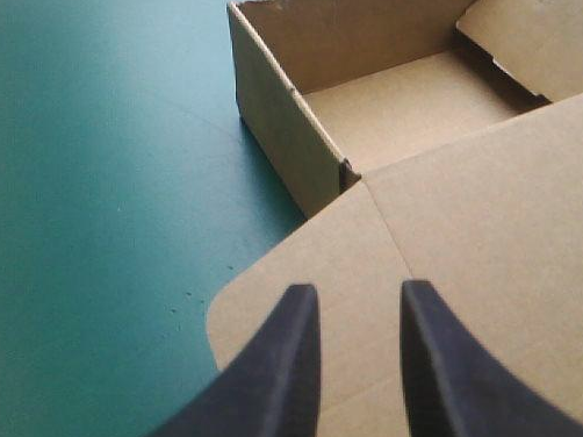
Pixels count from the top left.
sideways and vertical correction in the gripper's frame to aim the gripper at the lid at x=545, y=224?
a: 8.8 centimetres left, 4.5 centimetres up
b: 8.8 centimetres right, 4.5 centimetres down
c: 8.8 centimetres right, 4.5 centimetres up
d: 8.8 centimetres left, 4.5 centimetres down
b
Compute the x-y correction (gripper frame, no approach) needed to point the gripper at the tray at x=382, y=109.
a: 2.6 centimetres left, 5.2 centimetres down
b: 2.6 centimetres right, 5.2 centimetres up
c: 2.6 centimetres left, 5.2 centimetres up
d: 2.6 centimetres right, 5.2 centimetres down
d
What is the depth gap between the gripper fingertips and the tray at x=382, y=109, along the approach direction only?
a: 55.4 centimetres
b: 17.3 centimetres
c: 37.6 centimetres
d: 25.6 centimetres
c
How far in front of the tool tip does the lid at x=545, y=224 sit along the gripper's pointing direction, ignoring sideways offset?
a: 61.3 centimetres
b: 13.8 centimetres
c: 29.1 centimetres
b
